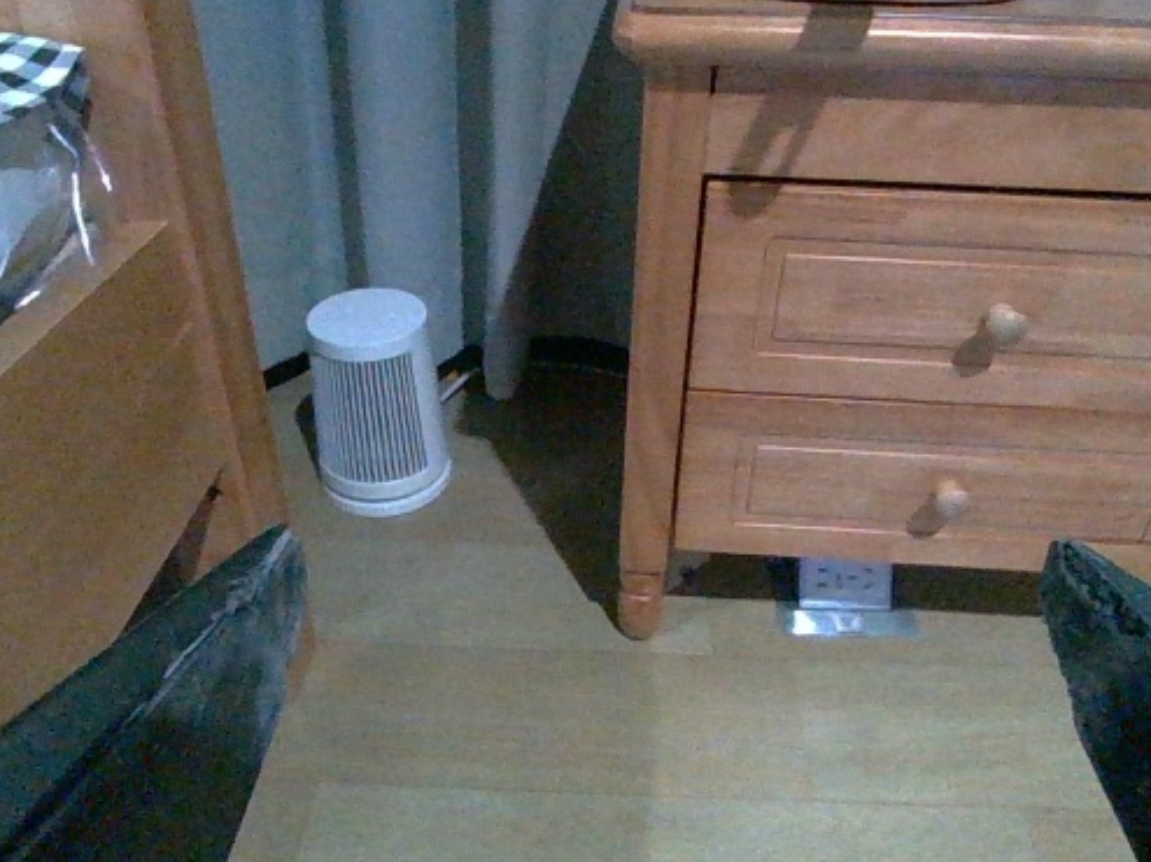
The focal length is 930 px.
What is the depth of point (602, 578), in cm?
81.1
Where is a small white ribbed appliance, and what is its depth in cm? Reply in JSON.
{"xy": [380, 422], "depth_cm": 86.1}
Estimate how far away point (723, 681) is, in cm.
71.9
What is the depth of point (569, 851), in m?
0.61
